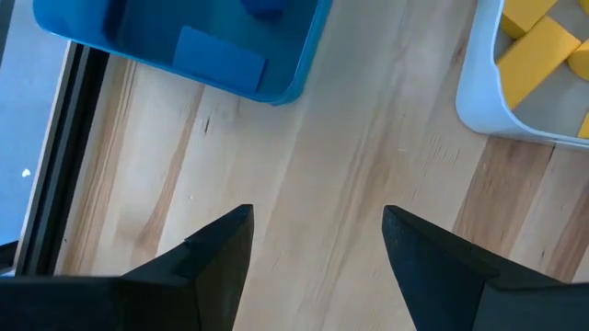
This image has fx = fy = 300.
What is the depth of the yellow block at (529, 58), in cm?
19.1
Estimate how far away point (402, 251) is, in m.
0.091
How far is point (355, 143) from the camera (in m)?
0.231
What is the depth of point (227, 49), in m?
0.225
